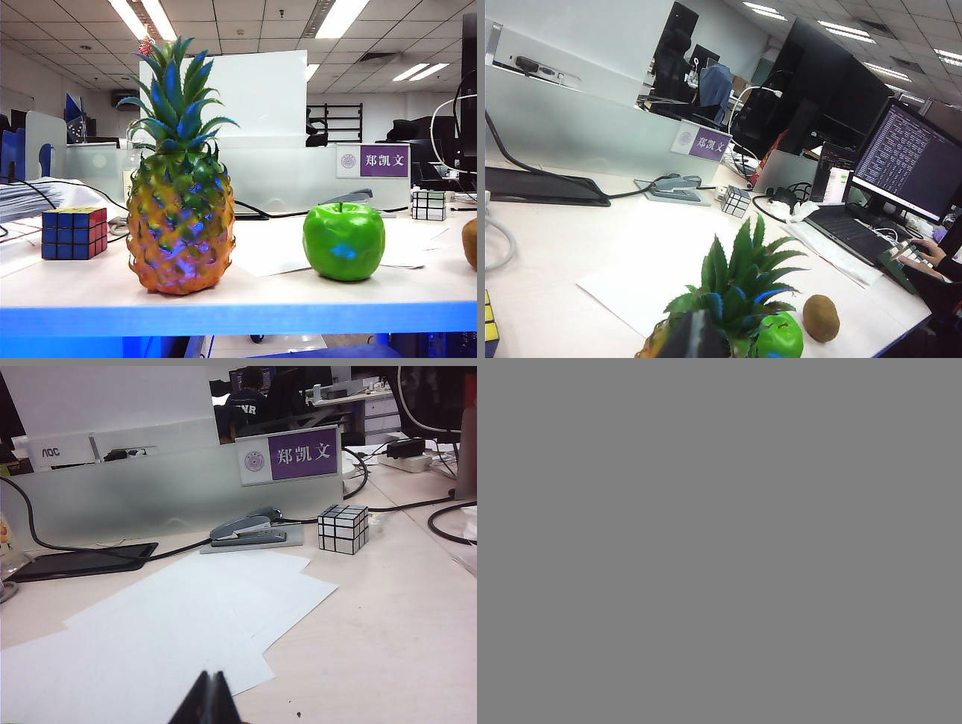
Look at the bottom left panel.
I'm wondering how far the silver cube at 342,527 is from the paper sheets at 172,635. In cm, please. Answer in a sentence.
The vector from the paper sheets at 172,635 to the silver cube at 342,527 has a length of 28.7 cm.

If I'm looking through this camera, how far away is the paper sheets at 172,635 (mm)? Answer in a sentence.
From the lens, the paper sheets at 172,635 is about 400 mm away.

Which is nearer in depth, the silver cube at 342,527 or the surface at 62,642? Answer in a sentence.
For the silver cube at 342,527 versus the surface at 62,642, closer to the camera is the surface at 62,642.

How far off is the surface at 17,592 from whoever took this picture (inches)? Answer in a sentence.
Relative to the camera, the surface at 17,592 sits at a depth of 22.7 in.

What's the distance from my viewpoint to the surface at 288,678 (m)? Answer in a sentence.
Measured from the camera, the surface at 288,678 is 0.315 m away.

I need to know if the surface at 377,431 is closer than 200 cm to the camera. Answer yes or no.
no

